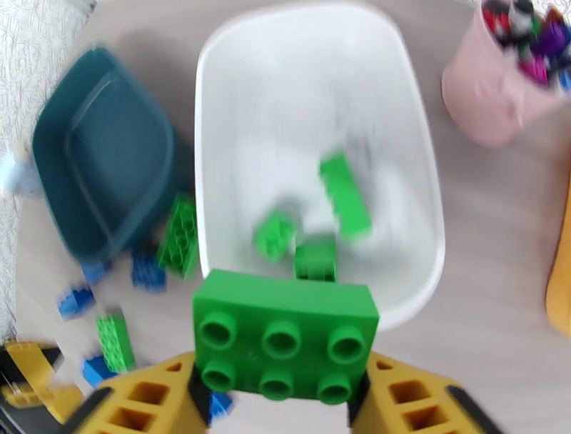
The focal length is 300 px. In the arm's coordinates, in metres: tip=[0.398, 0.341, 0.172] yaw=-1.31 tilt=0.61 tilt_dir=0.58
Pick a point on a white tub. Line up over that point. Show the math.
White tub: pixel (285, 122)
Spot straight below the gripper: (291, 369)
Error right in the picture ≈ -0.033 m
Error up in the picture ≈ 0.151 m
Picture right, in the arm's axes = (cos(yaw), sin(yaw)) = (cos(-1.31), sin(-1.31)) = (0.258, -0.966)
Picture up, in the arm's axes = (-sin(yaw), cos(yaw)) = (0.966, 0.258)
Move = error right * picture right + error up * picture up = -0.033 * (0.258, -0.966) + 0.151 * (0.966, 0.258) = (0.137, 0.071) m
New position = tip + move = (0.398, 0.341) + (0.137, 0.071) = (0.535, 0.412) m
Length of the move = sqrt(0.137^2 + 0.071^2) = 0.154 m
Lined up before the move (within 0.02 m)? 0.154 >= 0.02, so no
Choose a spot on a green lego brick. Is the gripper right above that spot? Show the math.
Green lego brick: pixel (285, 343)
Spot straight below the gripper: (291, 369)
Error right in the picture ≈ 0.002 m
Error up in the picture ≈ 0.017 m
Picture right, in the arm's axes = (cos(yaw), sin(yaw)) = (cos(-1.31), sin(-1.31)) = (0.258, -0.966)
Picture up, in the arm's axes = (-sin(yaw), cos(yaw)) = (0.966, 0.258)
Move = error right * picture right + error up * picture up = 0.002 * (0.258, -0.966) + 0.017 * (0.966, 0.258) = (0.017, 0.002) m
New position = tip + move = (0.398, 0.341) + (0.017, 0.002) = (0.415, 0.343) m
Length of the move = sqrt(0.017^2 + 0.002^2) = 0.017 m
Lined up (within 0.02 m)? 0.017 < 0.02, so yes
